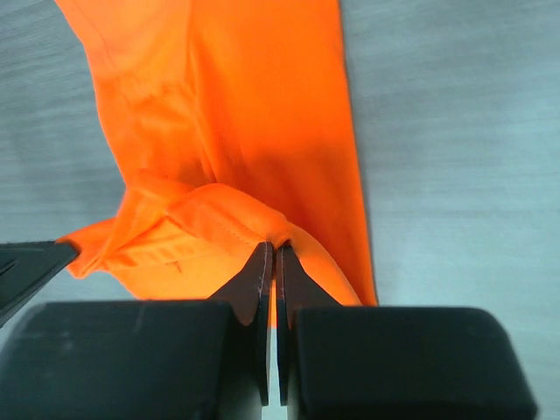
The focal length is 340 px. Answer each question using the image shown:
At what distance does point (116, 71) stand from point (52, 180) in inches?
6.37

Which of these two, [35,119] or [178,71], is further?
[35,119]

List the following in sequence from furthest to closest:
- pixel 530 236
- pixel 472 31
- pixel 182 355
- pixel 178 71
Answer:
pixel 178 71 > pixel 530 236 > pixel 472 31 > pixel 182 355

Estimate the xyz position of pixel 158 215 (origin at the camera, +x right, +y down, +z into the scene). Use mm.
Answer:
(-88, 4, 247)

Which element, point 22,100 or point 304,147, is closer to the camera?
point 304,147

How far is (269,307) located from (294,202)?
0.518ft

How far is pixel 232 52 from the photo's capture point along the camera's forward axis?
21.8 cm

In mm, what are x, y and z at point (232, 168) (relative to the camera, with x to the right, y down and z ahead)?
(-35, -29, 245)

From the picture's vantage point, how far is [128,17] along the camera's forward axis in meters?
0.237

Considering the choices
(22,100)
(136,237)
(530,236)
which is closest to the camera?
(530,236)

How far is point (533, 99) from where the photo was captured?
179 mm

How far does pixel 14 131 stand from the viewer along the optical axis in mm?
343

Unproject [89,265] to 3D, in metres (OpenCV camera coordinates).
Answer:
(-0.144, 0.042, 0.255)

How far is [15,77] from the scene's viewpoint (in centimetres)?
31.6

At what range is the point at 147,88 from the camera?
25.2 centimetres

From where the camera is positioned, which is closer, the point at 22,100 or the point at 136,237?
the point at 136,237

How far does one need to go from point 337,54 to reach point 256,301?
17.0 centimetres

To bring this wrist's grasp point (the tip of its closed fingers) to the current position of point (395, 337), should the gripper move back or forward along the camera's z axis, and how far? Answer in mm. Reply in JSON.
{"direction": "back", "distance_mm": 116}

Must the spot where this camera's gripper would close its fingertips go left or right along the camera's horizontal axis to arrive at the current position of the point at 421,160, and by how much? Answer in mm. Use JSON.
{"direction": "right", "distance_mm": 89}

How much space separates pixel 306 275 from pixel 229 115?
0.532 feet

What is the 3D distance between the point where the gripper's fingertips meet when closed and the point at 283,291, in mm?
59

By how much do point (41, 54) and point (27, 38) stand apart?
18 mm

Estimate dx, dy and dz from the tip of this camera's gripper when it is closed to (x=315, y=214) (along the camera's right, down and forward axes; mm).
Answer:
(26, -14, 86)

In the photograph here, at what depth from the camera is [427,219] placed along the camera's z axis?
221 mm

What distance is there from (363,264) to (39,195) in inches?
13.55

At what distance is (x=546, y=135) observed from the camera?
0.597ft

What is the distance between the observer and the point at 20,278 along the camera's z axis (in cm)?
23.2
